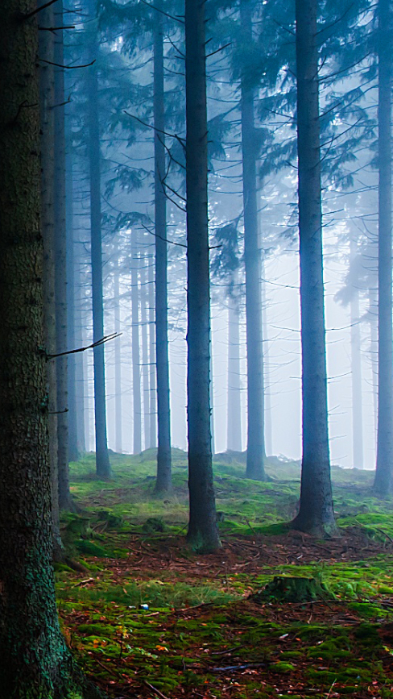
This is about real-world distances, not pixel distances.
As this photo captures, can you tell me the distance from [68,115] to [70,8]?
156 inches

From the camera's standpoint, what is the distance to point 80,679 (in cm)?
403

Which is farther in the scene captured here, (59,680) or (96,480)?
(96,480)

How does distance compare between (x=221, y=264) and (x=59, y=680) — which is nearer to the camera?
(x=59, y=680)

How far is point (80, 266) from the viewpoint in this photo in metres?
36.3

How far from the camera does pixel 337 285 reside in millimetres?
64169

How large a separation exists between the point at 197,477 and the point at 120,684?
5735mm

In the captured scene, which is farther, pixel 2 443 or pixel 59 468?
pixel 59 468

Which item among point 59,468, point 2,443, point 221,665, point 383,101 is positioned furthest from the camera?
point 383,101

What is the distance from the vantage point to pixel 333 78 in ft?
60.2

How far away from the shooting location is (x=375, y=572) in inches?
333

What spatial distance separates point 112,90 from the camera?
19414 millimetres

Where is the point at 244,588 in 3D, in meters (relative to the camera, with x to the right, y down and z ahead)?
(0.51, 2.57, 7.75)

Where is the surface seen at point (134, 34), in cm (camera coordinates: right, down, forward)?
(-142, -728, 1525)

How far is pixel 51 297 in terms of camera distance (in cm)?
897

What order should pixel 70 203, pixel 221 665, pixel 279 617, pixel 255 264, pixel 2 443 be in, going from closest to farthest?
1. pixel 2 443
2. pixel 221 665
3. pixel 279 617
4. pixel 255 264
5. pixel 70 203

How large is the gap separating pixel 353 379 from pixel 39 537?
142 ft

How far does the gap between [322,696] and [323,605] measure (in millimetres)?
2312

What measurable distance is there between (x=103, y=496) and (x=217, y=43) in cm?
1181

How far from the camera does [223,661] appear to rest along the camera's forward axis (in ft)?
16.6

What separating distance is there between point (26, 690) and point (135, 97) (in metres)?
18.2

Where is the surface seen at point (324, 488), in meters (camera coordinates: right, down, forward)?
(2.02, 2.16, 11.13)

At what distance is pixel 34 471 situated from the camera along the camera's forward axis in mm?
3890
